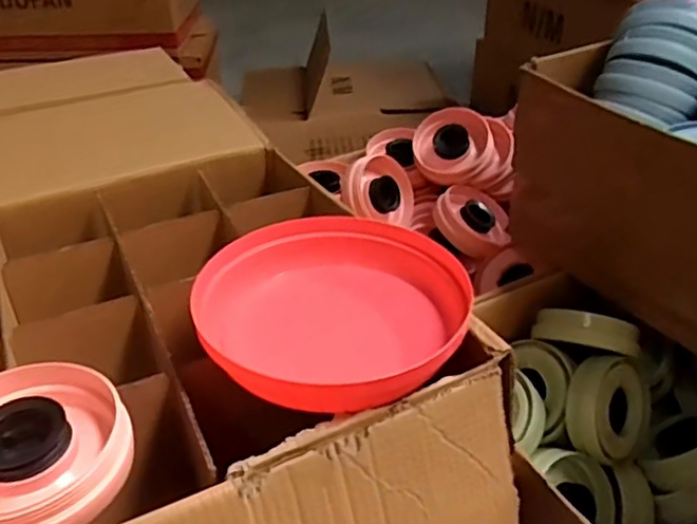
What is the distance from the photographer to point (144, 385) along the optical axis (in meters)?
0.529

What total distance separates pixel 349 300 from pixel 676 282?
40.1 centimetres

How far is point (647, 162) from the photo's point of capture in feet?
2.324

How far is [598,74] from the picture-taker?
2.943 feet

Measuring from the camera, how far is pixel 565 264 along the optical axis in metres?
0.923

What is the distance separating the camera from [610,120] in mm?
739

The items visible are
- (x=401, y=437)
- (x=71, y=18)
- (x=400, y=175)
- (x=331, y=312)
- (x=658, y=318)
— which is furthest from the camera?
(x=71, y=18)

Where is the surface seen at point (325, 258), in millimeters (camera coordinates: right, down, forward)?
(-22, -4, 633)

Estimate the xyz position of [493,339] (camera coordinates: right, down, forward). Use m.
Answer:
(0.122, 0.065, 0.554)

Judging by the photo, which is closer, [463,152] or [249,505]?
[249,505]

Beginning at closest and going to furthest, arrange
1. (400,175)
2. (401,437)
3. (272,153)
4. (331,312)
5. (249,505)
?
1. (249,505)
2. (401,437)
3. (331,312)
4. (272,153)
5. (400,175)

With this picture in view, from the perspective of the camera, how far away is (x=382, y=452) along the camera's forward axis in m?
0.488

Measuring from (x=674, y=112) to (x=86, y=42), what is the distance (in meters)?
1.569

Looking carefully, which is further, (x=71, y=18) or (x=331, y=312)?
(x=71, y=18)

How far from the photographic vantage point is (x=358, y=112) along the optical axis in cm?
232.2

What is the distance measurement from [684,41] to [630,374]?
0.440m

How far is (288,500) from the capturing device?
1.504 ft

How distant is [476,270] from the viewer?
42.24 inches

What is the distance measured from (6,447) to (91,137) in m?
0.632

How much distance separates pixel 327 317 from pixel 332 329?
13mm

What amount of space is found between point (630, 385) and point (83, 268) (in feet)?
2.226

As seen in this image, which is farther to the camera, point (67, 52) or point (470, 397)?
point (67, 52)

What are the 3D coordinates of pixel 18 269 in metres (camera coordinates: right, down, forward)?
(-0.354, 0.008, 0.705)
